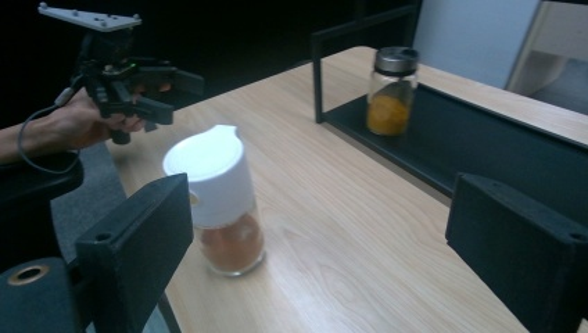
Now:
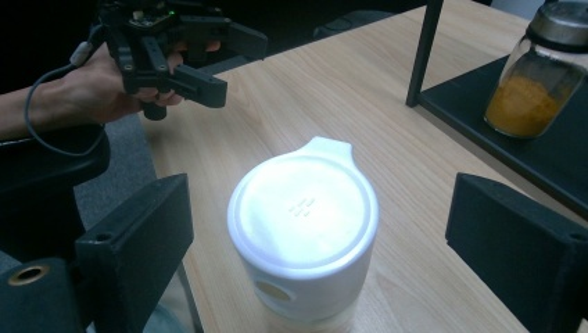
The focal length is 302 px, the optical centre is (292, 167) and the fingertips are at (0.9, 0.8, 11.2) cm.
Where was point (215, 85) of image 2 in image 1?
[165, 109]
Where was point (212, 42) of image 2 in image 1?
[164, 84]
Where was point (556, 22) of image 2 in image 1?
[385, 60]
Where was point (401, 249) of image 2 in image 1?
[302, 212]
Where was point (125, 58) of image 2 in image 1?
[101, 95]
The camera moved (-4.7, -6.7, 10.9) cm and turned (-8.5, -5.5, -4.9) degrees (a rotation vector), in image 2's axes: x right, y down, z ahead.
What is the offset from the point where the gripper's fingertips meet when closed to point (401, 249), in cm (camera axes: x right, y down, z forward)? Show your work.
Match in image 1: (302, 212)
Lens distortion: small
Corrected for the turn = (302, 212) rotated by (8.5, 5.5, 4.9) degrees = (329, 169)
Shift in y = 169 - 249 = -80 px
Pixels from centre = 169 - 167 = 2 px
Depth = (focal length · move down - pixels from centre · move ahead) / shift = (302 · (-6.7) - 2 · 10.9) / (-80) = (-2023.4 - 21.8) / (-80) = -2045.2 / (-80) = 25.6 cm
Right of the camera = (x - centre x) · depth / focal length = (401 - 292) · 25.6 / 302 = 9.2 cm
Down from the camera = (y - centre y) · depth / focal length = (249 - 167) · 25.6 / 302 = 7.0 cm
Offset = (right, down, depth) - fingertips = (9.2, 7.0, 25.6) - (0.9, 0.8, 11.2) = (8.3, 6.2, 14.4) cm
Between the fingers? no
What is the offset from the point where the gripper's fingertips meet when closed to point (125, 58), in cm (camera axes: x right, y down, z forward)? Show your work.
Match in image 1: (101, 95)
Lens distortion: small, but the parallax is too slight for a reliable depth
Depth ≈ 22.9 cm
Right of the camera = (x - centre x) · depth / focal length = (125 - 292) · 22.9 / 302 = -12.7 cm
Down from the camera = (y - centre y) · depth / focal length = (58 - 167) · 22.9 / 302 = -8.3 cm
Offset = (right, down, depth) - fingertips = (-12.7, -8.3, 22.9) - (0.9, 0.8, 11.2) = (-13.6, -9.1, 11.7) cm
Between the fingers? no
